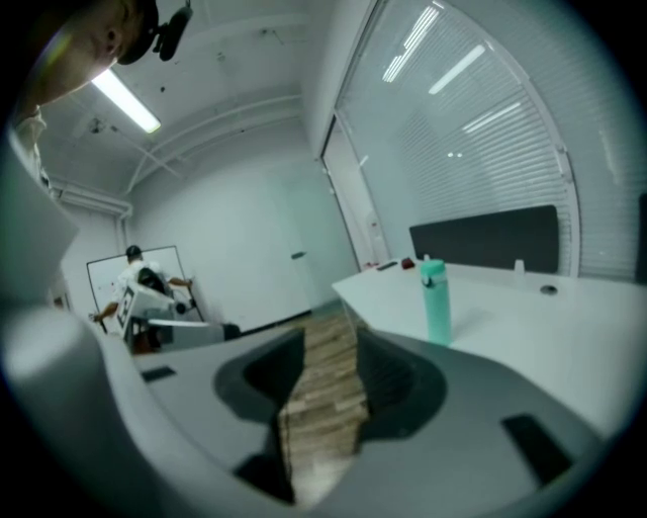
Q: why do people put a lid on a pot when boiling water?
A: It traps heat so the water boils faster.
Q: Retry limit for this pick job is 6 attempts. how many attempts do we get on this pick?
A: 6 attempts
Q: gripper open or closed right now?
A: It's open, there's a clear gap between the two jaws.
Q: how far is it the bottle at 435,301 to point 402,151
A: 3.1 ft
Q: Point 241,185 and point 404,311: distance?
A: 9.4 ft
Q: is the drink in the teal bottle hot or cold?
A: Can't tell, a photo doesn't show the temperature of what's inside.
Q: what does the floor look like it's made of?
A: Wood or wood-look planks
